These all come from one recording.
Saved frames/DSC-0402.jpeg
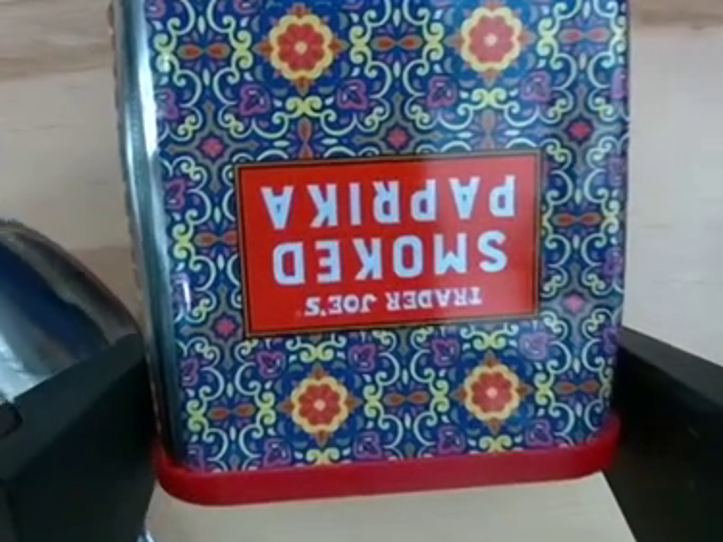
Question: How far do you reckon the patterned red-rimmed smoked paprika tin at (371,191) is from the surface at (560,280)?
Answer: roughly 27 mm

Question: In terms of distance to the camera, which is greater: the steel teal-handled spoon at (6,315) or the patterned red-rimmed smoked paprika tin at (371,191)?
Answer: That's the steel teal-handled spoon.

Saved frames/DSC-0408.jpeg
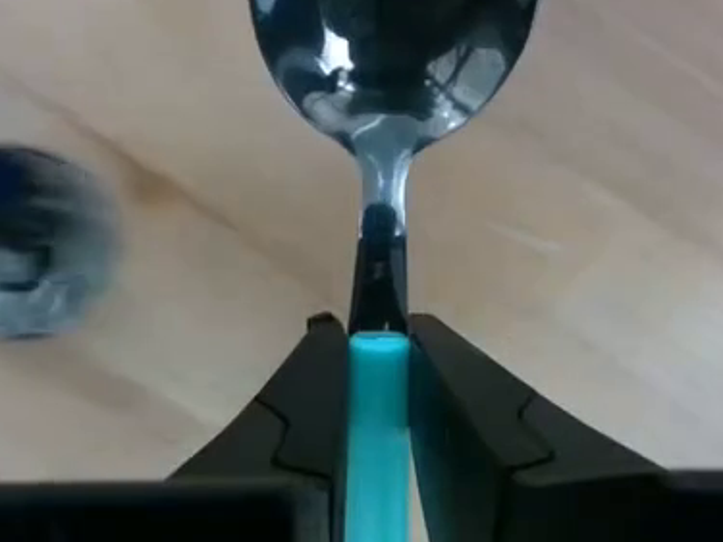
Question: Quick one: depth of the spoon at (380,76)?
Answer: That's 103 mm.

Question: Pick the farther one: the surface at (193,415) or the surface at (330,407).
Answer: The surface at (193,415).

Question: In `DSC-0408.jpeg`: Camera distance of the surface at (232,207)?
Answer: I'd estimate 128 mm.

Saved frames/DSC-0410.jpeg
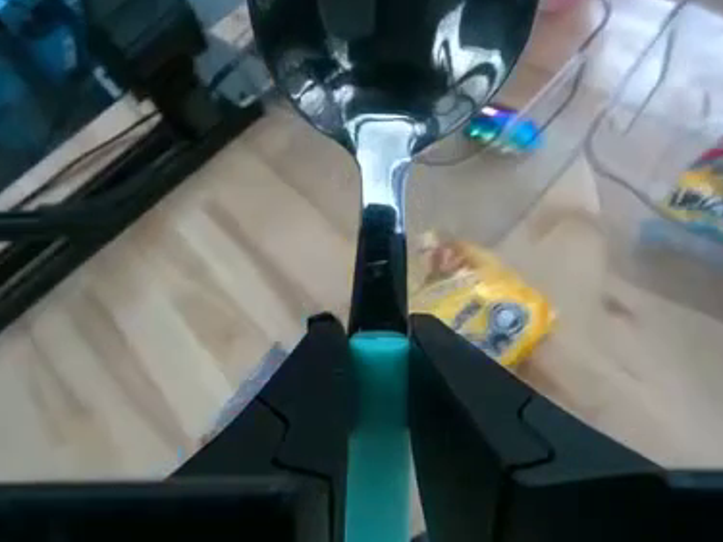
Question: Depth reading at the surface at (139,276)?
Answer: Looks like 535 mm.

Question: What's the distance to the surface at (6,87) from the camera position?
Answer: The camera is 2456 mm from the surface at (6,87).

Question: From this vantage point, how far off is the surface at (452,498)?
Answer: The depth is 83 mm.

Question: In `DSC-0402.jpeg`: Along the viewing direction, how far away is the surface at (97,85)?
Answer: Depth: 111 mm.

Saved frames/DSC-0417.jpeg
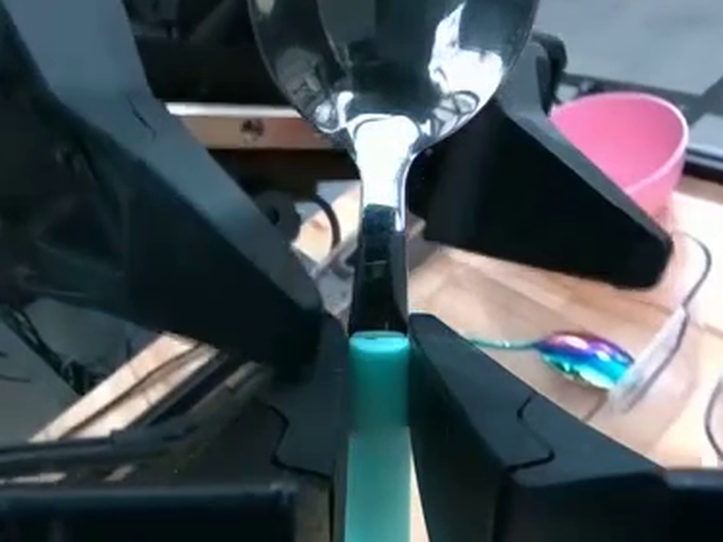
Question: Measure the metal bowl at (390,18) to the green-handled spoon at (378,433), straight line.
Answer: I'd say 72 mm.

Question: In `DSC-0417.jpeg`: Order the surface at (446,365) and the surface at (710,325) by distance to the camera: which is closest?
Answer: That would be the surface at (446,365).

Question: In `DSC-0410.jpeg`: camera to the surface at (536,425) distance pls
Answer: The depth is 71 mm.

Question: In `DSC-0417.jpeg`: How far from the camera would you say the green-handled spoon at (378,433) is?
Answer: That's 93 mm.

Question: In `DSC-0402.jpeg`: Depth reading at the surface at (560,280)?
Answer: 82 mm.

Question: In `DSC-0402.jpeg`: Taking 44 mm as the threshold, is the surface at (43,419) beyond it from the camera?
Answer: Yes

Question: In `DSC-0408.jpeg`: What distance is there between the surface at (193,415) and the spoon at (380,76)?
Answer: Approximately 87 mm.

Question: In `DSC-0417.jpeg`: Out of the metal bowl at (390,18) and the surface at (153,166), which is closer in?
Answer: The surface at (153,166) is closer.

